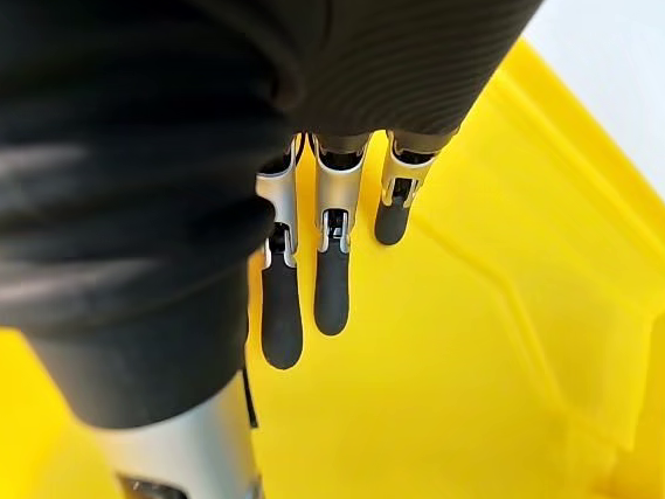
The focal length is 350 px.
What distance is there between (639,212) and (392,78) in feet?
0.702

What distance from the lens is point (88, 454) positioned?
110 millimetres

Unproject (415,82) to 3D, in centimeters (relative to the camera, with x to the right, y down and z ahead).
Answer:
(1.7, -3.4, 7.2)

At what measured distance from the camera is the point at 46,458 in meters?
0.106

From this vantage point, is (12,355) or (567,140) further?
(567,140)

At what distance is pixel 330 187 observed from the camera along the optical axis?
128 mm

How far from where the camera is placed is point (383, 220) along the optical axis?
15.2 cm

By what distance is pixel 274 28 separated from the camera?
0.048 metres

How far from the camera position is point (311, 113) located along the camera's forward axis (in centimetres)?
7.7

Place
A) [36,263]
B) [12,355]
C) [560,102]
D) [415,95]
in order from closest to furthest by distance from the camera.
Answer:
[36,263] < [415,95] < [12,355] < [560,102]

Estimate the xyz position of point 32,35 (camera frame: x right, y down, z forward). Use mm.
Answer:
(-30, -21, 33)

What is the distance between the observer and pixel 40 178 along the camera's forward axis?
0.127ft

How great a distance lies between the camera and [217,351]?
6.0 cm

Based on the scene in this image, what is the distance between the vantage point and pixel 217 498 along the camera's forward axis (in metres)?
0.065

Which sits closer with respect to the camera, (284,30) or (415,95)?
(284,30)

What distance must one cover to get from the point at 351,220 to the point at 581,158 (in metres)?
0.147

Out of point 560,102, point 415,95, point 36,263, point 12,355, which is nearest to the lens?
point 36,263

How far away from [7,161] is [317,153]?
0.306 feet

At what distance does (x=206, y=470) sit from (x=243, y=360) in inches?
0.79

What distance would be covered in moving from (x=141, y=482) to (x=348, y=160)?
0.332 ft

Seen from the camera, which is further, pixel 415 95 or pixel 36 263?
pixel 415 95

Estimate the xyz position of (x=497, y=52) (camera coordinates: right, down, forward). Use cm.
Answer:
(3.1, -3.8, 7.0)

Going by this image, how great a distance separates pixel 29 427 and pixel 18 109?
4.64 inches
